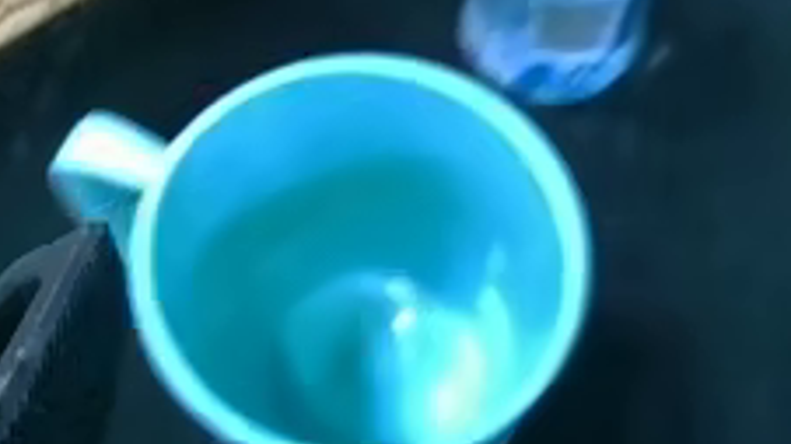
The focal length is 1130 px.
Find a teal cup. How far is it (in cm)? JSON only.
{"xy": [351, 222], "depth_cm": 26.8}
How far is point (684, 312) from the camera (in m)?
0.297
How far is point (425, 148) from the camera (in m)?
0.234
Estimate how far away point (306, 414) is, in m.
0.281
